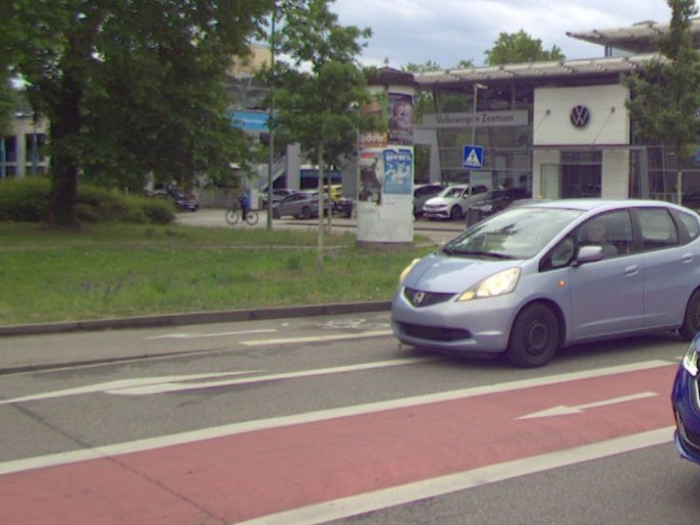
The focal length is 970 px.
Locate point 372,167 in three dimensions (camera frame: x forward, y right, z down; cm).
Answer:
(2289, 59, -214)

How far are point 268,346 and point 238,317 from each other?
87.5 inches

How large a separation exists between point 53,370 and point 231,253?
14.1 m

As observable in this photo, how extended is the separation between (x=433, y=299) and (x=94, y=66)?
23.9 metres

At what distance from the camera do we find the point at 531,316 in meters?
8.48

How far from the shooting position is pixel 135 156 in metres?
29.6

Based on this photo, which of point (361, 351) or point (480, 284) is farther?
point (361, 351)

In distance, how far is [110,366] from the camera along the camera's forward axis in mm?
8984

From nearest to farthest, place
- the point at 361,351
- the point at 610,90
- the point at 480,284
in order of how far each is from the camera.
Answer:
the point at 480,284 → the point at 361,351 → the point at 610,90

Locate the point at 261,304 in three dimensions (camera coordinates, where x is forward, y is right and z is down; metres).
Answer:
(12.40, -1.05, 0.49)

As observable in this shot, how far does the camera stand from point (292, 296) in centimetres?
1337

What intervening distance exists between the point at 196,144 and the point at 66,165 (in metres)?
4.30

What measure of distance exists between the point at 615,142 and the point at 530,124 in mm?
6297

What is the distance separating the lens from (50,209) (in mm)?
30709

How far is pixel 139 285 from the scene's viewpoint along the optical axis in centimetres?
1579

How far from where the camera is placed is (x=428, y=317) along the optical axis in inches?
343

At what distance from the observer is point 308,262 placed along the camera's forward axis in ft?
62.2

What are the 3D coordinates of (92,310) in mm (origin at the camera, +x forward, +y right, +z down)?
(11990, -2927, 514)

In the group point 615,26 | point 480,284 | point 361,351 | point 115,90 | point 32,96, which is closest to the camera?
point 480,284

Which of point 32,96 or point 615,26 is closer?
point 32,96

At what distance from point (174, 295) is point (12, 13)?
12.5 metres

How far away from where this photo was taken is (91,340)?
10.4 meters

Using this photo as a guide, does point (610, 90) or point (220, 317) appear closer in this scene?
point (220, 317)
